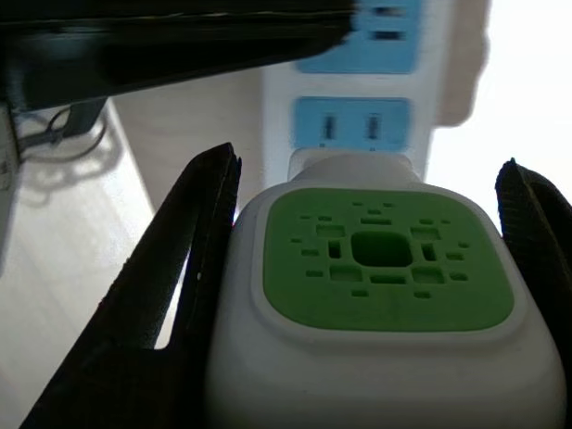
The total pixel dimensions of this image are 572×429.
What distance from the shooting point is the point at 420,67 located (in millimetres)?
193

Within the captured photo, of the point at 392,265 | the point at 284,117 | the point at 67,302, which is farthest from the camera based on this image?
the point at 67,302

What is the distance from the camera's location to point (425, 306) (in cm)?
7.6

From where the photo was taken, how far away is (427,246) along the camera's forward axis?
8.6cm

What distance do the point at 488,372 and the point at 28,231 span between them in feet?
4.06

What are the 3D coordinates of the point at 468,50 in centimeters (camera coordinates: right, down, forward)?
(6.1, -5.4, 19.4)

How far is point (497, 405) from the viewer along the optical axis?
0.223 feet

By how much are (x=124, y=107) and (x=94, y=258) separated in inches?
42.31

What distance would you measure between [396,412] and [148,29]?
0.333 ft

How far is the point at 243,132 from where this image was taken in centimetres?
21.4

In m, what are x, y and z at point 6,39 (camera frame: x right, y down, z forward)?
(-0.058, -0.037, 0.127)

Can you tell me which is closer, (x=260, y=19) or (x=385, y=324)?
(x=385, y=324)

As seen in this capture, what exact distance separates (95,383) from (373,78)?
148 millimetres

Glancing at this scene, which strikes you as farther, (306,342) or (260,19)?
(260,19)

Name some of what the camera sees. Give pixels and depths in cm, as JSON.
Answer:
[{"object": "power strip", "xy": [364, 46], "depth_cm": 18.8}]

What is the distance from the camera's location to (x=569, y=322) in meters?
0.08

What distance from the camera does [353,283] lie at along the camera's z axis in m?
0.08

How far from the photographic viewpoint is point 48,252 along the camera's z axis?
4.010ft
